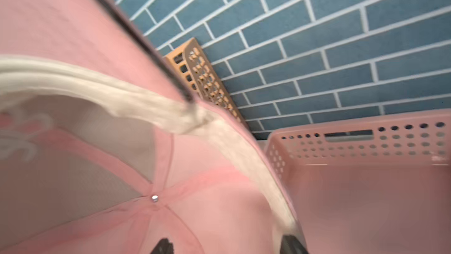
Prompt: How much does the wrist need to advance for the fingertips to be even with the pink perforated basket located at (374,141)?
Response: 8.9in

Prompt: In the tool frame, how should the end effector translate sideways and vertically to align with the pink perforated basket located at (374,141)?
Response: 9.4in right, 3.3in down

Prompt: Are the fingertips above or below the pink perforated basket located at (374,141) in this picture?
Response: below

